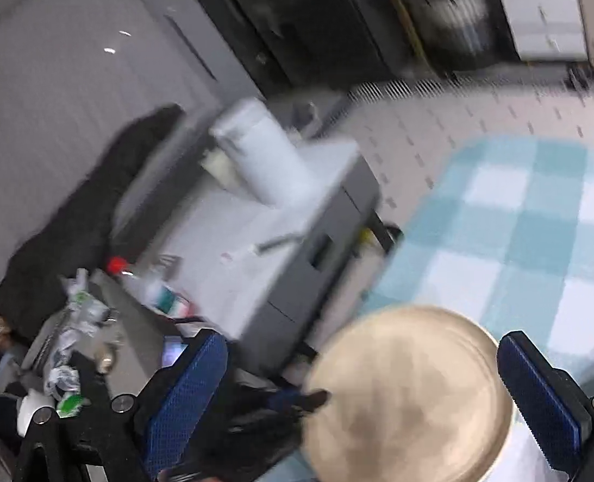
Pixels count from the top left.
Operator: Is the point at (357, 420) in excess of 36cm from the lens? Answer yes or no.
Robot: no
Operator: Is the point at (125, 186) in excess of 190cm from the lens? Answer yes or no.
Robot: no
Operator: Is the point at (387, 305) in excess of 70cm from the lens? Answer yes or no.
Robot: no
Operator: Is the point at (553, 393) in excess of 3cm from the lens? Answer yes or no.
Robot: yes
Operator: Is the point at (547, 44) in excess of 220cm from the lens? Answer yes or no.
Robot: no
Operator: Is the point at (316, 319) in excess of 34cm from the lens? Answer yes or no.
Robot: yes
